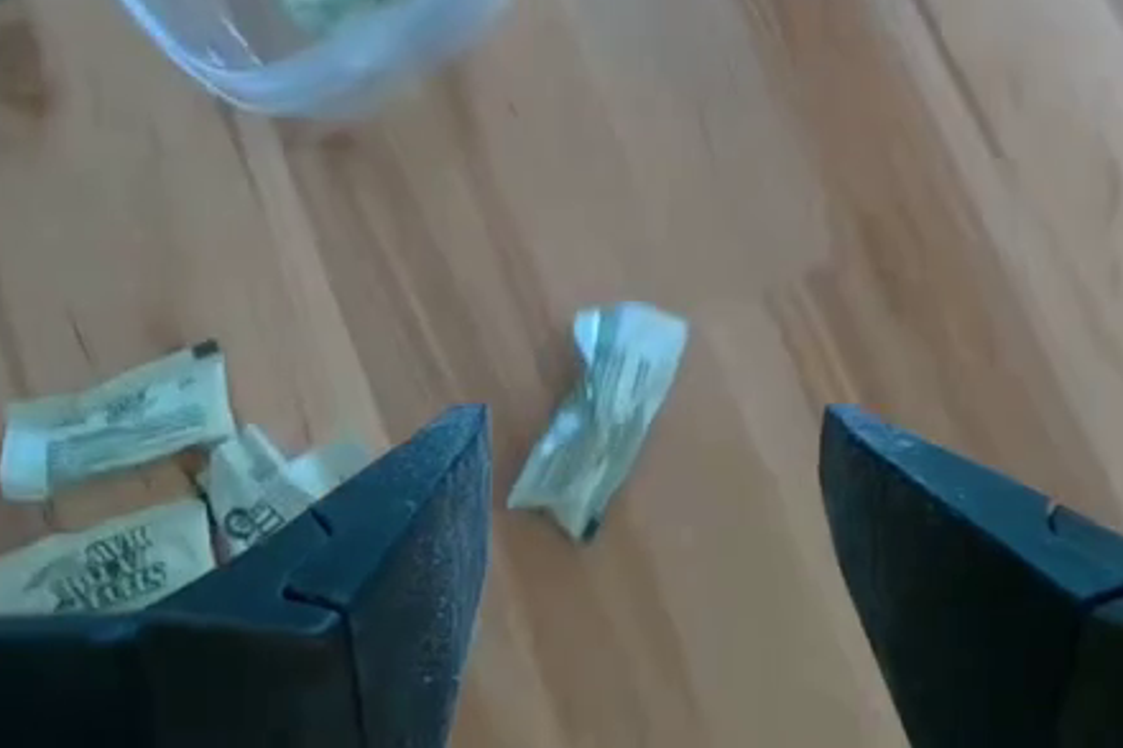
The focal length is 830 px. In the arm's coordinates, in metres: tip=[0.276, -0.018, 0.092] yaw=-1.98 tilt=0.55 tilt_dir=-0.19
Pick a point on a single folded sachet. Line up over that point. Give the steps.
Single folded sachet: at (601, 414)
Going straight down, the gripper lands at: (680, 437)
Error right in the picture ≈ -0.020 m
Error up in the picture ≈ 0.006 m
Picture right, in the arm's axes = (cos(yaw), sin(yaw)) = (cos(-1.98), sin(-1.98)) = (-0.398, -0.917)
Picture up, in the arm's axes = (-sin(yaw), cos(yaw)) = (0.917, -0.398)
Move = error right · picture right + error up · picture up = -0.020 · (-0.398, -0.917) + 0.006 · (0.917, -0.398) = (0.013, 0.016) m
Target = tip + move = (0.276, -0.018) + (0.013, 0.016) = (0.289, -0.002) m
Distance to move = √(0.013² + 0.016²) = 0.021 m
Lined up before moving (within 0.02 m)? 0.021 ≥ 0.02, so no
